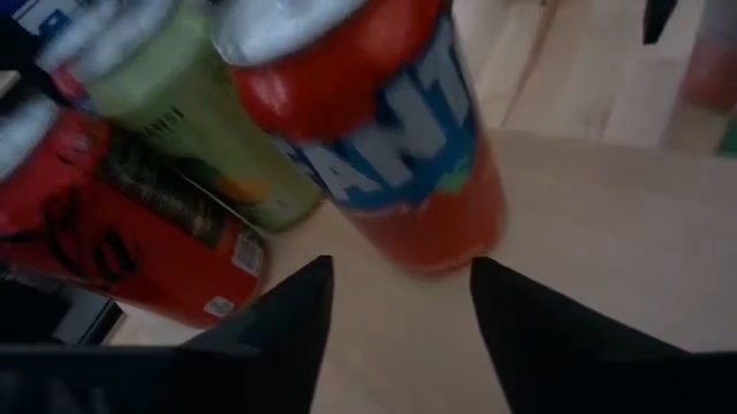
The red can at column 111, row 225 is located 11.3 cm from the end effector's fingertips.
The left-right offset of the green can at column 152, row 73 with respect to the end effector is 9.7 cm left.
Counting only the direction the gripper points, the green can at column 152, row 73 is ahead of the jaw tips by 6.0 cm.
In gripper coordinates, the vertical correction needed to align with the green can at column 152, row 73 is 5.6 cm up.
